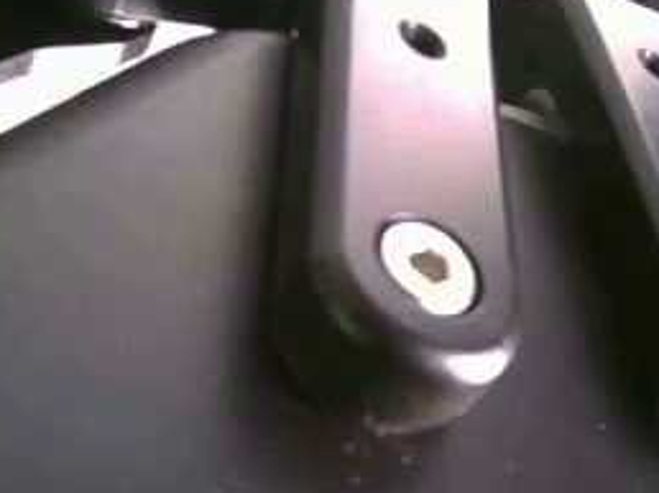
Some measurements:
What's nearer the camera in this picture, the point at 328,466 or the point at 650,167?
The point at 328,466.
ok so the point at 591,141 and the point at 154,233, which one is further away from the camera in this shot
The point at 591,141.
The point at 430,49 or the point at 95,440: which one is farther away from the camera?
The point at 430,49.
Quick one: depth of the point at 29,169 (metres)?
0.077 m.
